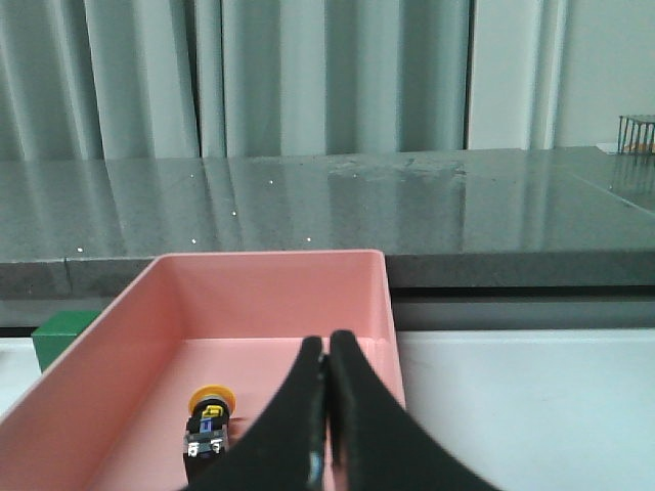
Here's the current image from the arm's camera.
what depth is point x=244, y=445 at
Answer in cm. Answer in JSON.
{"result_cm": 7.1}
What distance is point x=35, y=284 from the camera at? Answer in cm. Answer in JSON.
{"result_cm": 56.9}
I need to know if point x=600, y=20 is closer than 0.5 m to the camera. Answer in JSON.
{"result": false}
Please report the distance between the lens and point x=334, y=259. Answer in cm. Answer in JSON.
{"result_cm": 52.9}
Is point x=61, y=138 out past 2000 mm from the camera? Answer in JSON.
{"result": false}
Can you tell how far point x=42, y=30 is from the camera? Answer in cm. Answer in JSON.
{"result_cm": 111.0}
